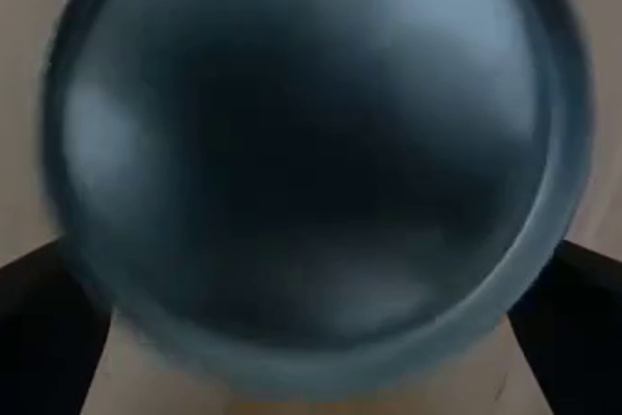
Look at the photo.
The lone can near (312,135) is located 41 mm from the end effector's fingertips.
